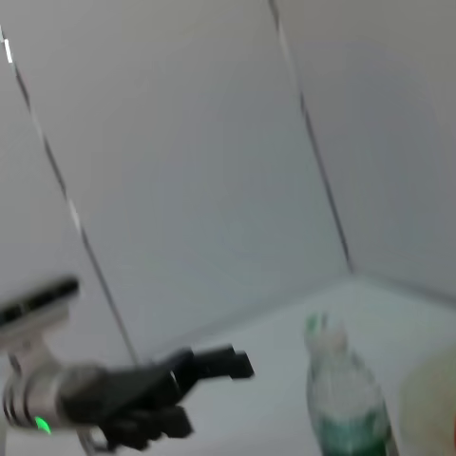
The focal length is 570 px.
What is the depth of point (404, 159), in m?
0.805
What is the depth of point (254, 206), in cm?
98.1
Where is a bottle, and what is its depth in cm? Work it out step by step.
Position in the image: (347, 409)
Edge pixels: (306, 396), (375, 379)
Apparent size = sqrt((375 - 306)^2 + (396 - 379)^2) = 71 px
Real size ≈ 5.6 cm
Distance = focal length * real size / apparent size = 570 * 5.6 / 71 = 45.0 cm
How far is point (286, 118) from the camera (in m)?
0.992
